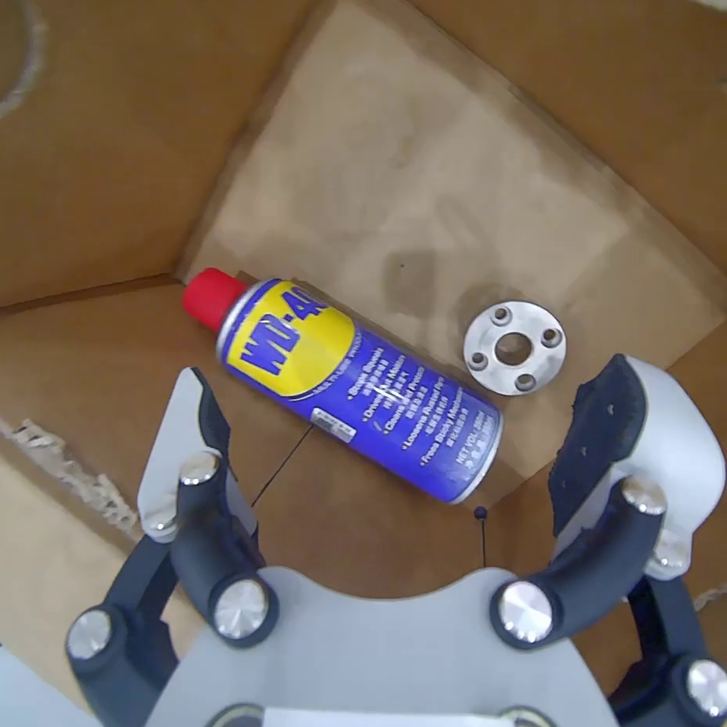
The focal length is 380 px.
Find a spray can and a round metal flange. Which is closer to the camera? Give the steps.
Spray can: at (282, 341), depth ≈ 19.4 cm
Round metal flange: at (516, 344), depth ≈ 21.8 cm
Compare the depths: 19.4 < 21.8
Answer: spray can
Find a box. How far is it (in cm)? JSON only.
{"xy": [429, 137], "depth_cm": 20.6}
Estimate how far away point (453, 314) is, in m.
0.24
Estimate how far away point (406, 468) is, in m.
0.20
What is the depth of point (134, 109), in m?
0.15
